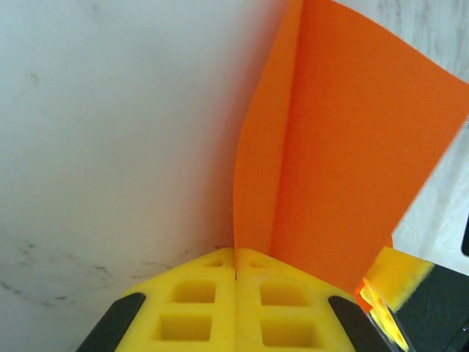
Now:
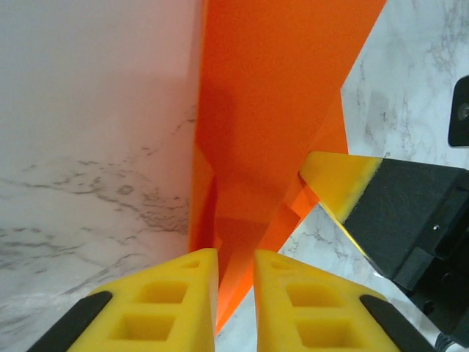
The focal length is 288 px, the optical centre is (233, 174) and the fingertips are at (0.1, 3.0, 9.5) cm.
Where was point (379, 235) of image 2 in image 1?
[423, 328]
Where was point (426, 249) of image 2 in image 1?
[455, 347]
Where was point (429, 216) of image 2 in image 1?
[464, 320]
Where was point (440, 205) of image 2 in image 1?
out of view
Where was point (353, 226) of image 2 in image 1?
[403, 317]
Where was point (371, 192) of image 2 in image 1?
[422, 290]
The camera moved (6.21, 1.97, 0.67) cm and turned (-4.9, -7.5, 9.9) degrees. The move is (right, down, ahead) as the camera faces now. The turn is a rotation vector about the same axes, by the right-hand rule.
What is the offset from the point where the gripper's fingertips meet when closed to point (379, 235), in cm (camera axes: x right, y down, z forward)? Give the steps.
Same point in image 1: (423, 328)
Lens distortion: small
With the camera's turn undone = (423, 328) rotated by (4.9, 7.5, -9.9) degrees = (498, 272)
Parallax in x = 498 − 379 = 119 px
Pixels from centre = 498 − 233 = 265 px
Depth = (focal length × move right − pixels from centre × move ahead) ÷ parallax = (288 × 6.21 − 265 × 0.67) ÷ 119 = (1788.48 − 177.55) ÷ 119 = 1610.93 ÷ 119 = 13.5 cm
Right of the camera = (x − centre x) × depth ÷ focal length = (379 − 233) × 13.5 ÷ 288 = 6.8 cm
Down from the camera = (y − centre y) × depth ÷ focal length = (235 − 174) × 13.5 ÷ 288 = 2.9 cm
From the fingertips = (right, down, depth) − fingertips = (6.8, 2.9, 13.5) − (0.1, 3.0, 9.5) = (6.7, -0.1, 4.0) cm
Between the fingers? no
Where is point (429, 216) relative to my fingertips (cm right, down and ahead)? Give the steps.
Same point in image 1: (464, 320)
Lens distortion: small
With the camera's turn undone = (464, 320) rotated by (4.9, 7.5, -9.9) degrees = (546, 259)
Parallax in x = 546 − 429 = 117 px
Pixels from centre = 546 − 233 = 313 px
Depth = (focal length × move right − pixels from centre × move ahead) ÷ parallax = (288 × 6.21 − 313 × 0.67) ÷ 117 = (1788.48 − 209.71) ÷ 117 = 1578.77 ÷ 117 = 13.5 cm
Right of the camera = (x − centre x) × depth ÷ focal length = (429 − 233) × 13.5 ÷ 288 = 9.2 cm
Down from the camera = (y − centre y) × depth ÷ focal length = (216 − 174) × 13.5 ÷ 288 = 2.0 cm
From the fingertips = (right, down, depth) − fingertips = (9.2, 2.0, 13.5) − (0.1, 3.0, 9.5) = (9.1, -1.0, 4.0) cm
Between the fingers? no
